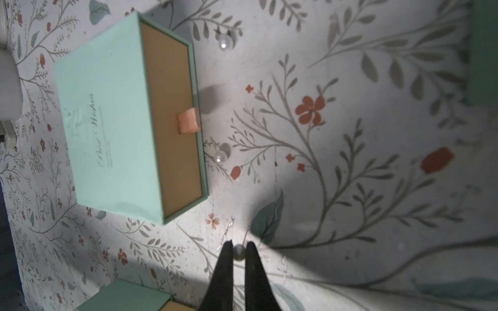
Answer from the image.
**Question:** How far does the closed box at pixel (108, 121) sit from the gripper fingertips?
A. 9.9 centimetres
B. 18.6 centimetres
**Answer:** A. 9.9 centimetres

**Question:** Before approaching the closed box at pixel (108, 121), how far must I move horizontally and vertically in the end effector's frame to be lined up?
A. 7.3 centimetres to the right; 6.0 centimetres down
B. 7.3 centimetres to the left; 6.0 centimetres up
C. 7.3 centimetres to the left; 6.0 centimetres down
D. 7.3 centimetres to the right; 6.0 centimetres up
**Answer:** B. 7.3 centimetres to the left; 6.0 centimetres up

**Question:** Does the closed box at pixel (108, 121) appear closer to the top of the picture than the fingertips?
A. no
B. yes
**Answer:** B. yes

